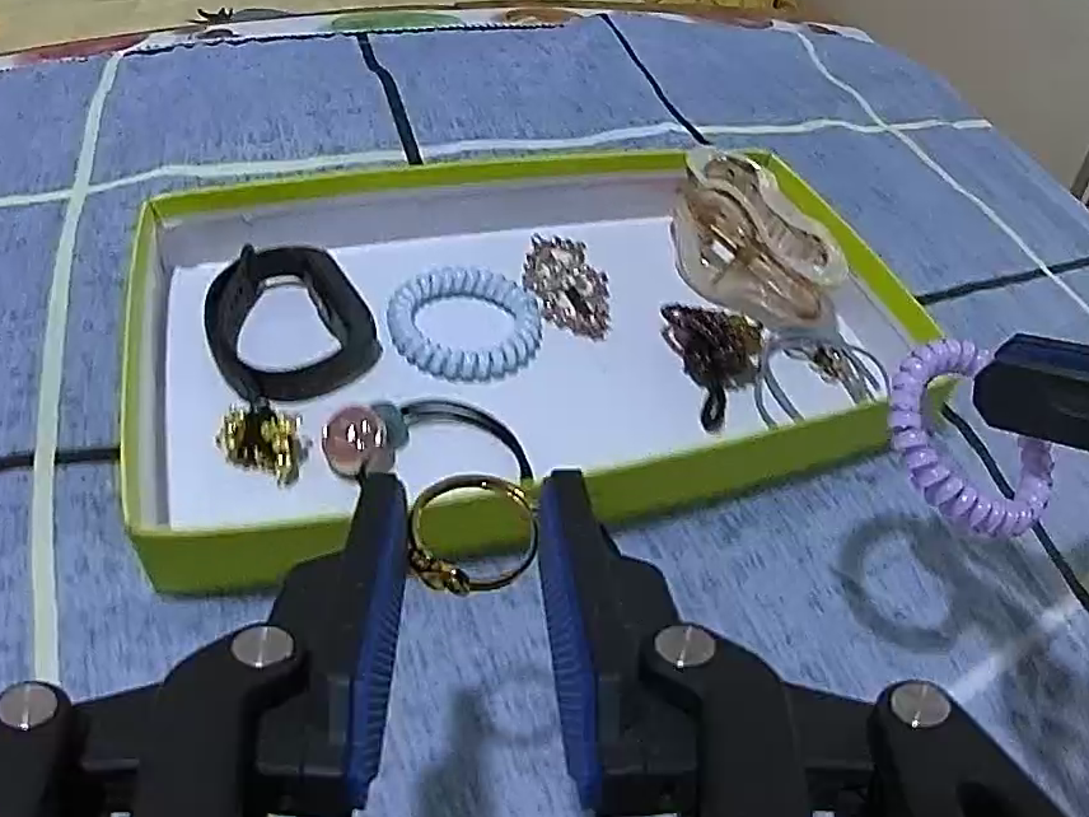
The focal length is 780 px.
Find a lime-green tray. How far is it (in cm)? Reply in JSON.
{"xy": [249, 552], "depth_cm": 18.4}
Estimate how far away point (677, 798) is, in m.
0.063
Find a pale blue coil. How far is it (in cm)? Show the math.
Position in the image: (433, 358)
Edge pixels: (387, 324), (541, 324)
Apparent span = 541 - 387 = 154 px
Physical span ≈ 5.4 cm
Distance from the camera = focal length · physical span / apparent span = 780 · 5.4 / 154 = 27.4 cm
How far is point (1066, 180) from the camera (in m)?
0.767
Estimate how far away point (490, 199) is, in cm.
32.0
